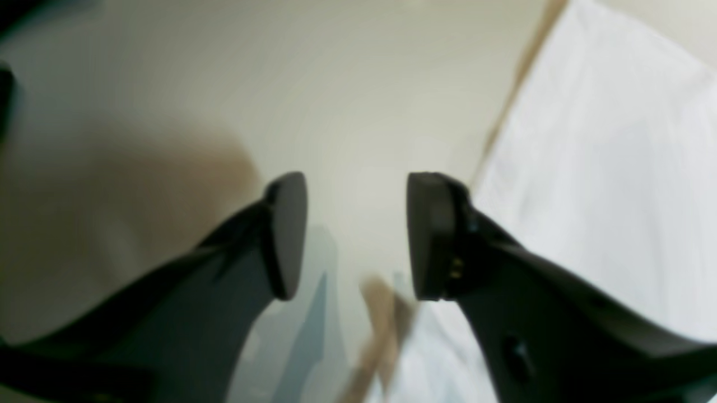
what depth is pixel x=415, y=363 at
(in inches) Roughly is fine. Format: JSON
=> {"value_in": 7}
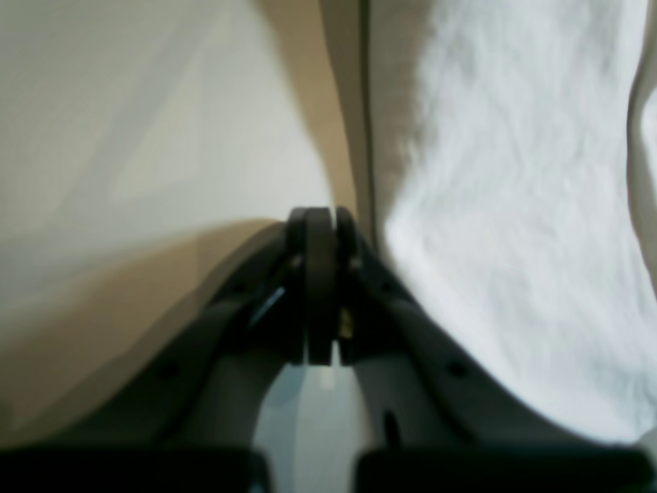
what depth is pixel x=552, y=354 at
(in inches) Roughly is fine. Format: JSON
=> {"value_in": 6}
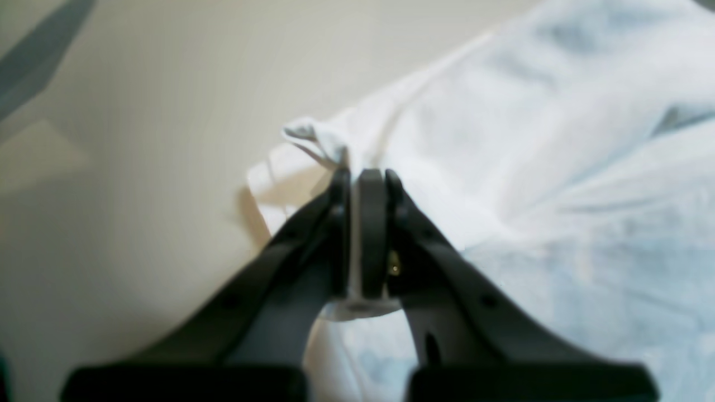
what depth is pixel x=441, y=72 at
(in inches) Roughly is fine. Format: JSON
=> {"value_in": 7}
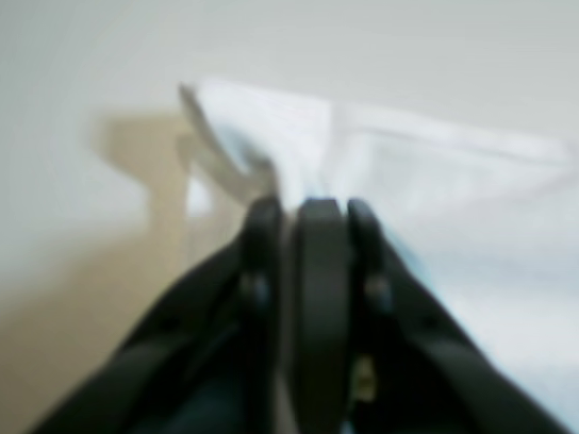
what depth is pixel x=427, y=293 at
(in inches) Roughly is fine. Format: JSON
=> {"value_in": 4}
